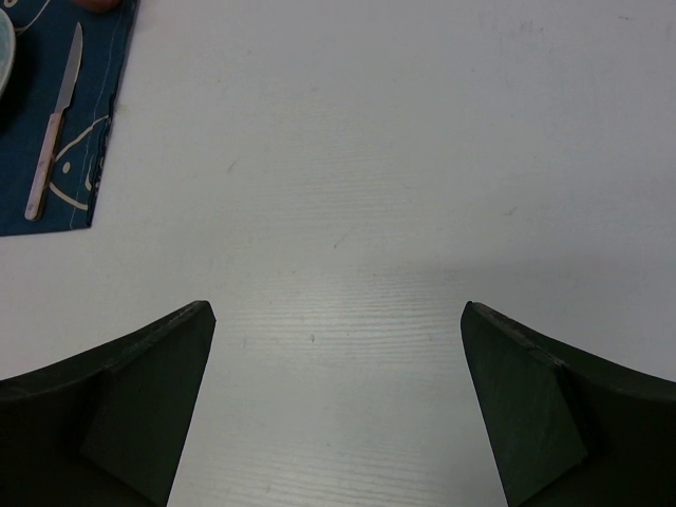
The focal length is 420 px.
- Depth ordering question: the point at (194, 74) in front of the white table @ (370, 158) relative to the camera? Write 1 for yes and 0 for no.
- 0
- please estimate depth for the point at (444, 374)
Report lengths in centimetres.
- About 25.8 cm.
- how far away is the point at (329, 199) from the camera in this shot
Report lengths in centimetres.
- Maybe 31.5 cm.
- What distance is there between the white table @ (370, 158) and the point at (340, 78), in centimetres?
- ~8.1 cm
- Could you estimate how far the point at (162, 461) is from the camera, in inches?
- That's 4.3 in.
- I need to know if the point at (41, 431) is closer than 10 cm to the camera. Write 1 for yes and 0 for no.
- 1
